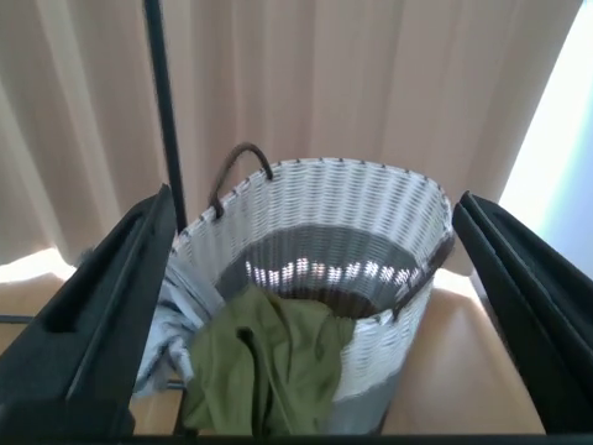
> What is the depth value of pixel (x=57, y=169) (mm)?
925 millimeters.
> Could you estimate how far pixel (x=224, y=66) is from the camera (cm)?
83.5 centimeters.
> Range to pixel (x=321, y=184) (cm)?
75.6 centimeters.
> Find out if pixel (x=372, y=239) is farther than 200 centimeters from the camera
No.
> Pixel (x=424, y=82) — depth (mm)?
905 millimeters.
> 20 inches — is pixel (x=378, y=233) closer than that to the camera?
No.
